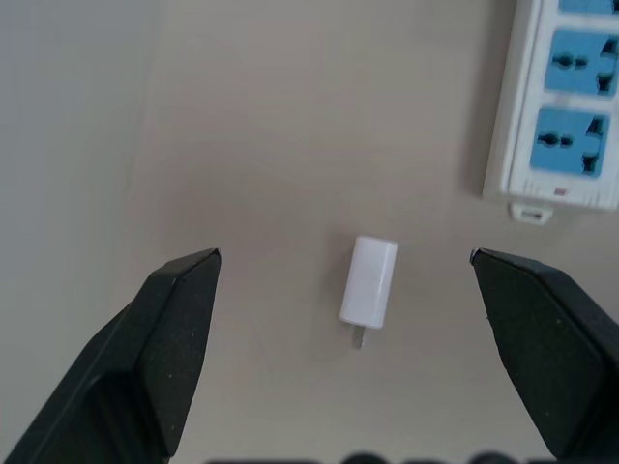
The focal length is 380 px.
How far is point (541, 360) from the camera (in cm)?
7.4
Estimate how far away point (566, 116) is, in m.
0.18
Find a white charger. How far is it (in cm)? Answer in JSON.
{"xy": [369, 280], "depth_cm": 19.6}
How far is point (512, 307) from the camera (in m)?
0.09
